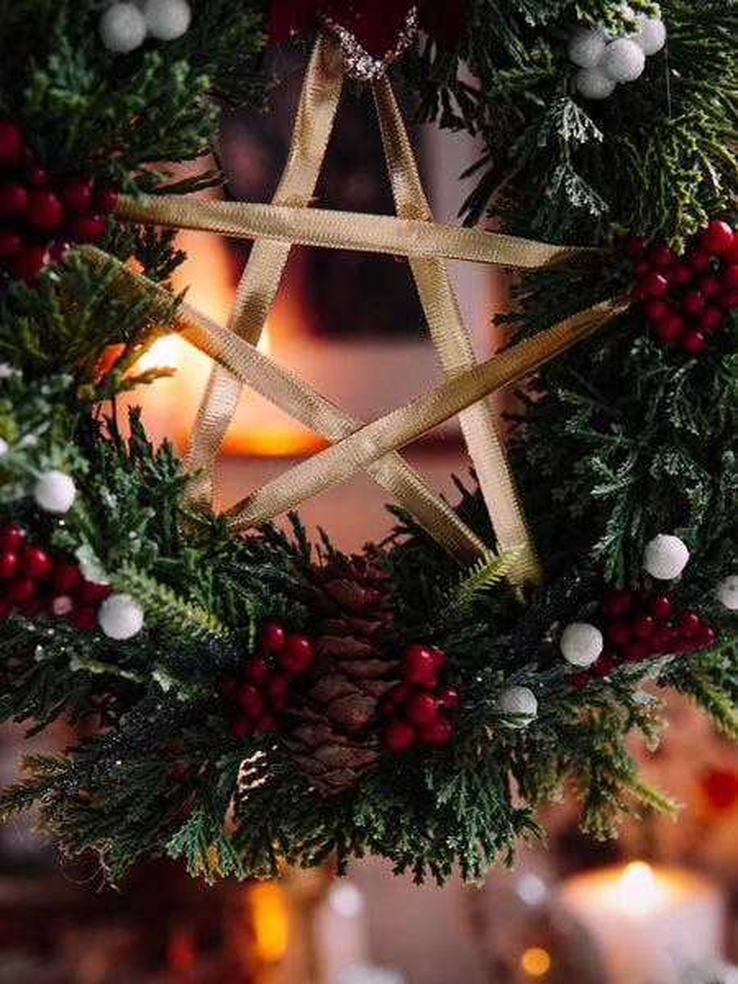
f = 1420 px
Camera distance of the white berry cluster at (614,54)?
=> 512 mm
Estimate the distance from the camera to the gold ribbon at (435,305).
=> 547 mm
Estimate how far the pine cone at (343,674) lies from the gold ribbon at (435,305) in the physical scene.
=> 145 mm
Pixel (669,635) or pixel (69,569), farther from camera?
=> pixel (669,635)
